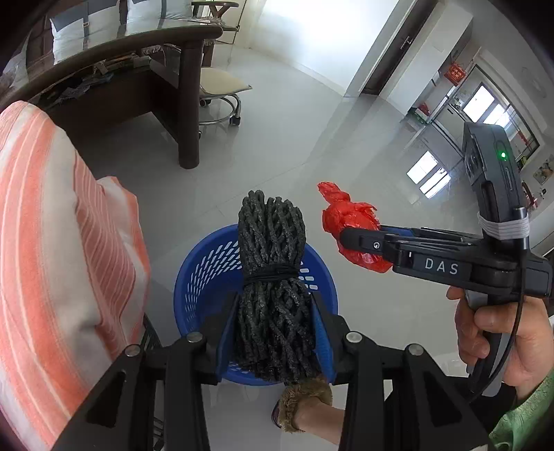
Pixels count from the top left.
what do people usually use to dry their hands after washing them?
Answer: a towel
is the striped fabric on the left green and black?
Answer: no, the striped fabric is a pinkish orange and white.
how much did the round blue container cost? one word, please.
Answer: unknown
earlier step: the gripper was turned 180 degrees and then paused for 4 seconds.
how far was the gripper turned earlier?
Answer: it was turned 180 degrees.
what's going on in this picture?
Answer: a hand is holding a black gripper with a red item by it, above a grey floor with a round blue container, beside some striped fabric and dark wooden furniture.
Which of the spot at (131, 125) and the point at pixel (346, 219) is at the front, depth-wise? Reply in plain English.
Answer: It's the point at pixel (346, 219).
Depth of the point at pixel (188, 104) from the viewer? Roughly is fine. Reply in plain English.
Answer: The camera is 466 millimeters from the point at pixel (188, 104).
